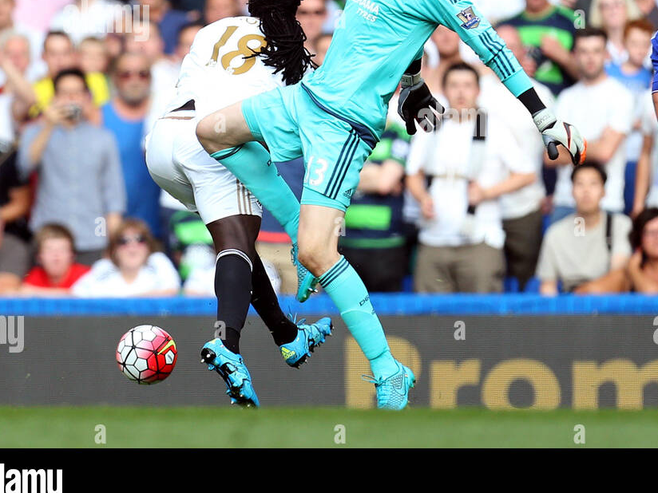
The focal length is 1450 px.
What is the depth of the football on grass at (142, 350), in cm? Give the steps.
Edges: (115, 355), (177, 355)
Real size ≈ 29.0 cm
Size in pixels = 177 − 115 = 62 px
Depth = focal length × real size / size in pixels = 1450 × 29.0 / 62 = 678.2 cm
